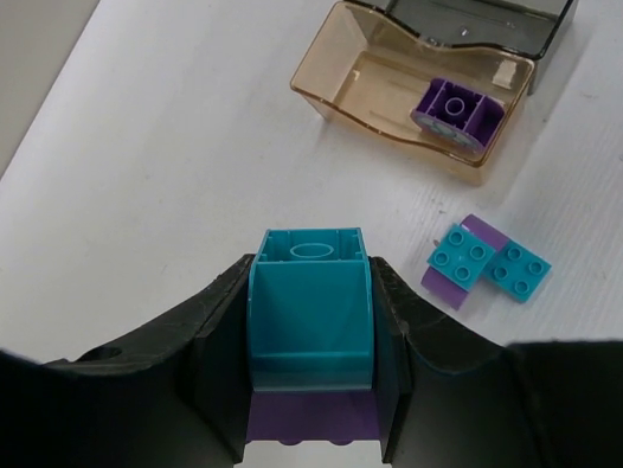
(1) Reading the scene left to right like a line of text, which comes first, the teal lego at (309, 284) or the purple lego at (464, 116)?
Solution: The teal lego
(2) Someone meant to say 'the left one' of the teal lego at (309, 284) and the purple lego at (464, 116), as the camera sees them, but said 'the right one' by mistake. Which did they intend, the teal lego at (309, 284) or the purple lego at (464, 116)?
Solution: The teal lego
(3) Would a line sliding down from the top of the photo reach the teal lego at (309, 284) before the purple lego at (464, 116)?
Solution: No
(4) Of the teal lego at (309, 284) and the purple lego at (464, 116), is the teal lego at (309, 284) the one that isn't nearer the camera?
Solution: No
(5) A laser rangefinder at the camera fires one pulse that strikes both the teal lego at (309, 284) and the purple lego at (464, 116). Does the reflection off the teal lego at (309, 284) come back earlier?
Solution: Yes
